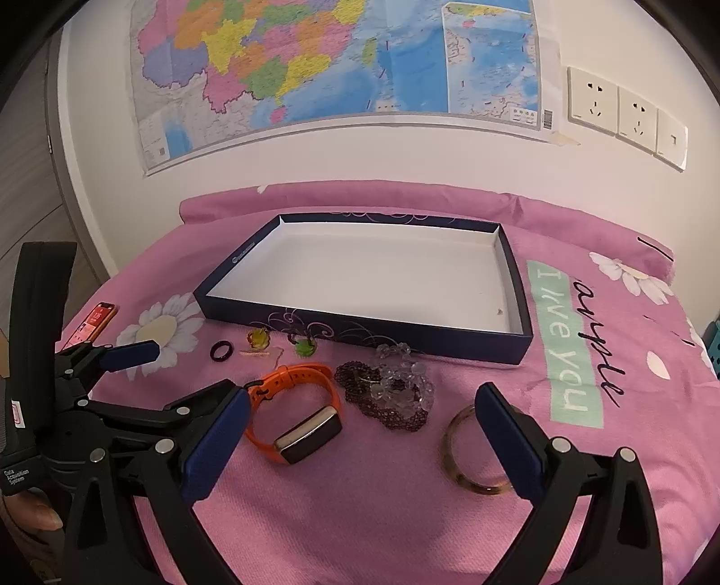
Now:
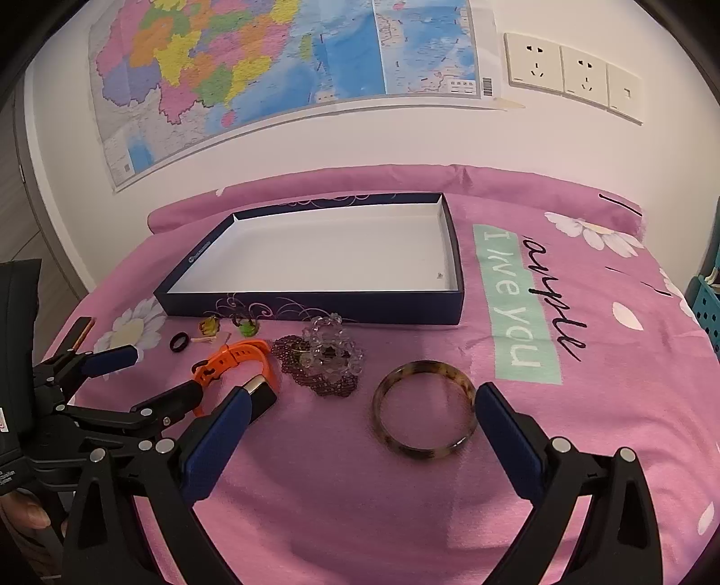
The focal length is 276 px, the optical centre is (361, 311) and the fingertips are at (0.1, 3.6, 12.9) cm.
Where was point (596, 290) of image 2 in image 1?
[633, 338]
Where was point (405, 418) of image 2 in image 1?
[473, 455]
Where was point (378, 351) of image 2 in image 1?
[446, 386]
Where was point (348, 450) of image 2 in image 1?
[417, 485]
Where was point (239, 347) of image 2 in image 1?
[300, 369]
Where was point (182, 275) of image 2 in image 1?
[223, 276]
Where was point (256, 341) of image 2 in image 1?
[320, 366]
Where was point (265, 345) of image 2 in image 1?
[330, 370]
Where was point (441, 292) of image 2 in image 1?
[509, 335]
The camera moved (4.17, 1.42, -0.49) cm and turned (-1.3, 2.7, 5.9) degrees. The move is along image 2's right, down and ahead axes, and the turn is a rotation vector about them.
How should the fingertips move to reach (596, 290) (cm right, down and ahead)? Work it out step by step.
Match in image 1: (633, 338)
Lens distortion: too large to triangulate
Estimated depth: about 18.7 cm
Right of the camera: about 21.8 cm
Down from the camera: about -1.9 cm
From the fingertips = (right, down, depth) - fingertips = (21.8, -1.9, 18.7) - (0.1, 3.6, 12.9) = (21.7, -5.5, 5.8) cm
Between the fingers? no
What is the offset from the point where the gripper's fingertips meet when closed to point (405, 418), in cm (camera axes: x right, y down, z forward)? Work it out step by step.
Match in image 1: (473, 455)
Lens distortion: too large to triangulate
Estimated depth: about 14.7 cm
Right of the camera: about 2.5 cm
Down from the camera: about 6.0 cm
From the fingertips = (right, down, depth) - fingertips = (2.5, 6.0, 14.7) - (0.1, 3.6, 12.9) = (2.4, 2.4, 1.8) cm
Between the fingers? no
